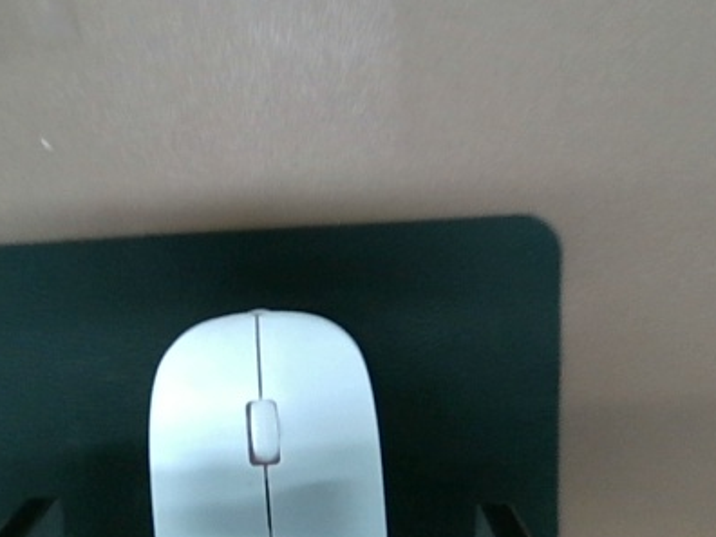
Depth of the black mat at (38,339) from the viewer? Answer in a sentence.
It's about 180mm away.
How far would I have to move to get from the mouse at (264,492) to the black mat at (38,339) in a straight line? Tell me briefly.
Best guess: 72mm.
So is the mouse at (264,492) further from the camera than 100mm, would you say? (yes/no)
Yes
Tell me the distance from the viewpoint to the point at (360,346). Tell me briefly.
188mm, roughly.
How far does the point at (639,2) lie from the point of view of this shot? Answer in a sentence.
Its depth is about 182mm.
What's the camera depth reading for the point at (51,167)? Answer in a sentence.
I'd say 173mm.
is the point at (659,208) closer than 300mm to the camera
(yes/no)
Yes
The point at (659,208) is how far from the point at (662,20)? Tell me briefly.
roughly 49mm
